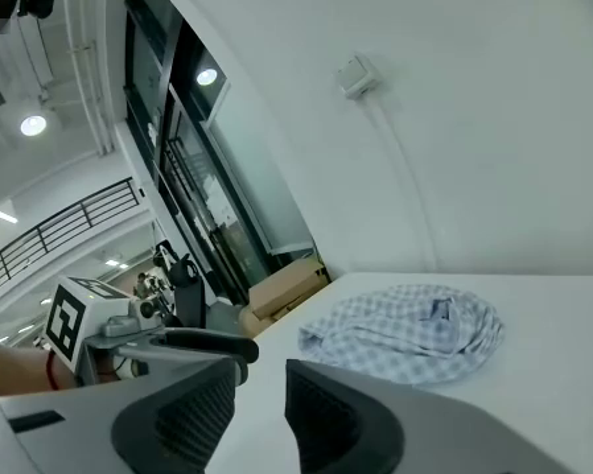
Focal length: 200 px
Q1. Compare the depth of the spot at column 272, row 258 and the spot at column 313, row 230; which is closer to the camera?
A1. the spot at column 313, row 230

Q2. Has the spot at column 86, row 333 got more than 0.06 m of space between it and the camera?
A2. yes

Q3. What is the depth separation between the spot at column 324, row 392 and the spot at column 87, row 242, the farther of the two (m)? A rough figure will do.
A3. about 2.76 m

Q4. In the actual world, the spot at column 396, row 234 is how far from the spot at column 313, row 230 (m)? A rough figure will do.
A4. about 0.29 m

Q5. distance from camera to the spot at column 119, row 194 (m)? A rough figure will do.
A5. about 3.34 m

